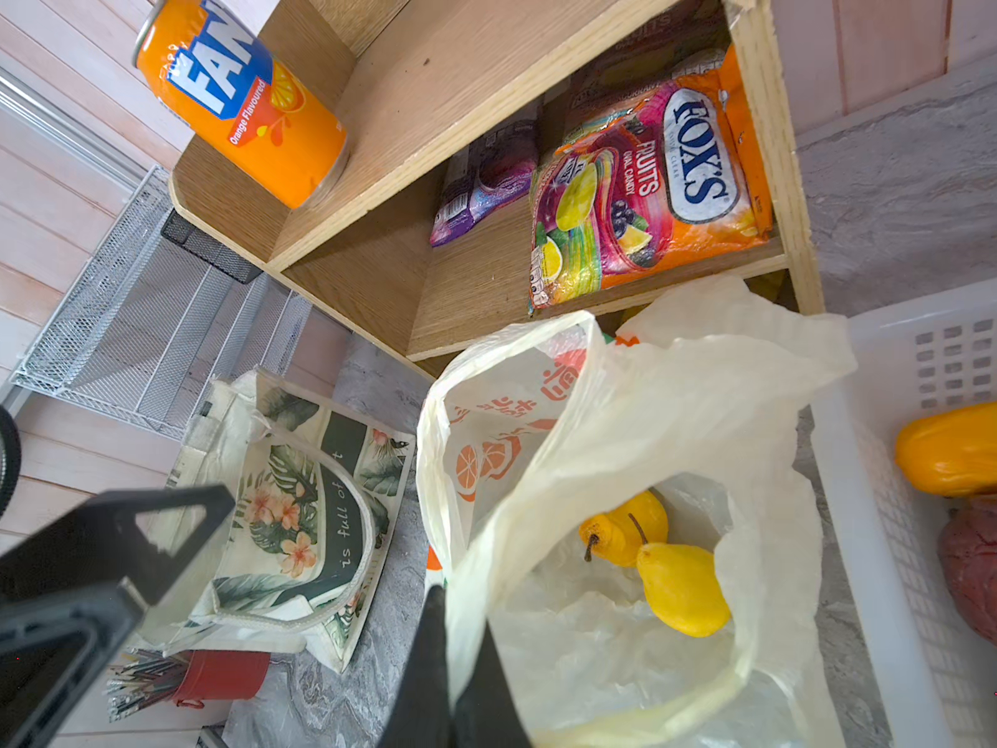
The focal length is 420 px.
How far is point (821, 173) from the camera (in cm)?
39.1
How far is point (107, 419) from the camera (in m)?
0.65
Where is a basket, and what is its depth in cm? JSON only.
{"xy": [926, 647], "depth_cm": 18.2}
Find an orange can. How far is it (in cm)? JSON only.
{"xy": [211, 71], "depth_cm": 22.8}
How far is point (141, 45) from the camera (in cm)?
22.0
